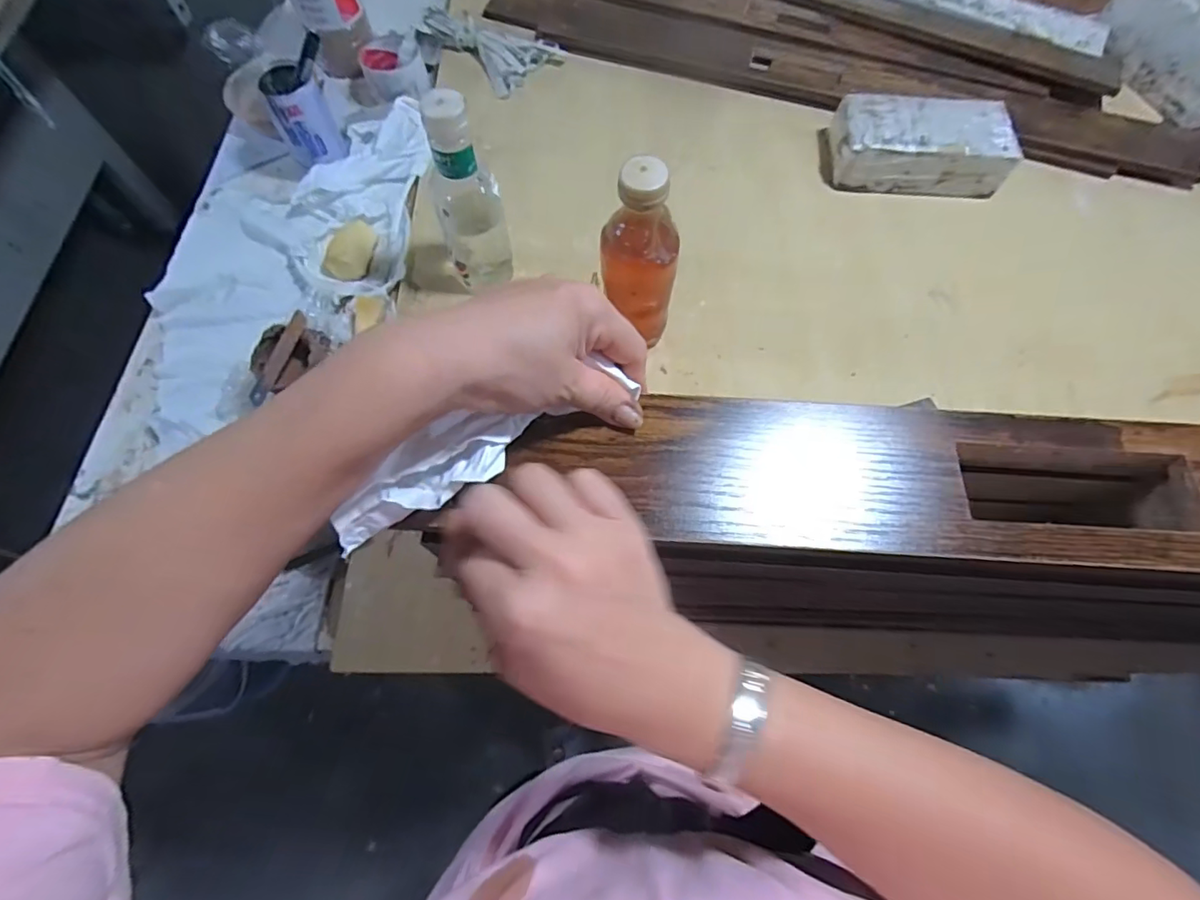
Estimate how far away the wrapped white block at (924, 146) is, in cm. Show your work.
Edges: (828, 141), (1021, 151)
Physical size ≈ 24.4 cm
Size in the image = √((1021 - 828)² + (151 - 141)²) = 193 px
Focal length ≈ 540 px
Distance from the camera = focal length × physical size / size in the image = 540 × 24.4 / 193 = 68.3 cm
